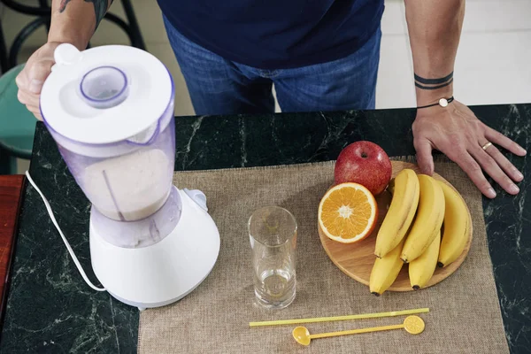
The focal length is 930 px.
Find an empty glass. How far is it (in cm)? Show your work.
Location: (273, 256)
Endpoints: (271, 206), (275, 308)
Size in pixels = √((275 - 271)² + (308 - 206)²) = 102 px
Physical size ≈ 12.6 cm
Distance from the camera = focal length × physical size / size in pixels = 930 × 12.6 / 102 = 114.9 cm
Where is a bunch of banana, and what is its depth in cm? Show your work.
Location: (419, 231)
Endpoints: (380, 294), (442, 182)
Size in pixels = √((442 - 380)² + (294 - 182)²) = 128 px
Physical size ≈ 15.9 cm
Distance from the camera = focal length × physical size / size in pixels = 930 × 15.9 / 128 = 115.5 cm
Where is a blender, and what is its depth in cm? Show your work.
Location: (128, 172)
Endpoints: (88, 50), (171, 302)
Size in pixels = √((171 - 88)² + (302 - 50)²) = 265 px
Physical size ≈ 29.8 cm
Distance from the camera = focal length × physical size / size in pixels = 930 × 29.8 / 265 = 104.6 cm
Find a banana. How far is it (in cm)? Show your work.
Location: (398, 211)
Endpoints: (380, 257), (412, 170)
Size in pixels = √((412 - 380)² + (257 - 170)²) = 93 px
Physical size ≈ 11.7 cm
Distance from the camera = focal length × physical size / size in pixels = 930 × 11.7 / 93 = 117.0 cm
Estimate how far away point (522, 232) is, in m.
1.234
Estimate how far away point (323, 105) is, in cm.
143.8
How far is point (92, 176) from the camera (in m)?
1.047
